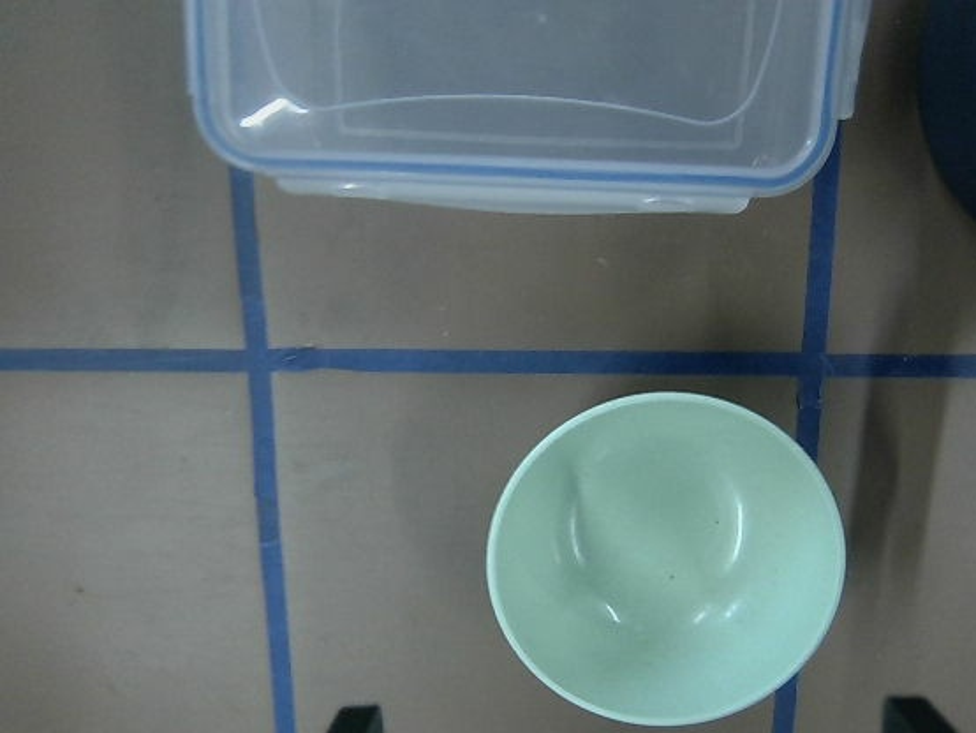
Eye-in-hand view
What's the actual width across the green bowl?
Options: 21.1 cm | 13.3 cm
13.3 cm
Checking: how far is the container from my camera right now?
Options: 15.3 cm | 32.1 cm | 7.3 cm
32.1 cm
